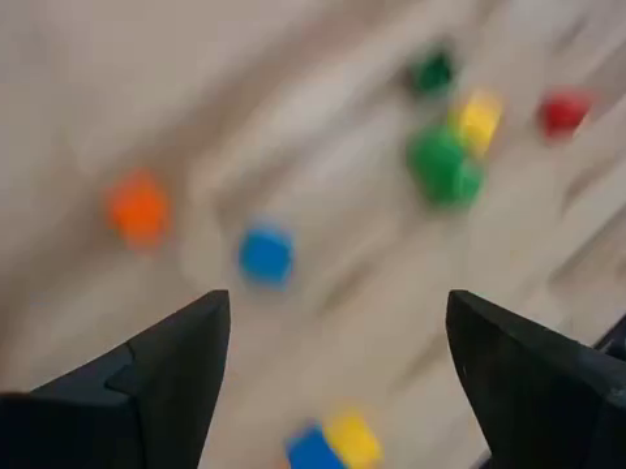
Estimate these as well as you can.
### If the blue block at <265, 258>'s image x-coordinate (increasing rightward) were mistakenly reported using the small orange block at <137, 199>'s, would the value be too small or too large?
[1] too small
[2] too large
[1] too small

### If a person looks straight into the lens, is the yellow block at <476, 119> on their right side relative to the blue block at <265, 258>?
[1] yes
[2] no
[2] no

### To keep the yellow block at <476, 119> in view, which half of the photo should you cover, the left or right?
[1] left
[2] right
[1] left

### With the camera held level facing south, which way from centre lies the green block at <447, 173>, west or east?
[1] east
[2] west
[2] west

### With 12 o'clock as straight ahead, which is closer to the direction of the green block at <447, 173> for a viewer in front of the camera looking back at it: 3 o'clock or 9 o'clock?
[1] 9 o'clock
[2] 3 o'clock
[1] 9 o'clock

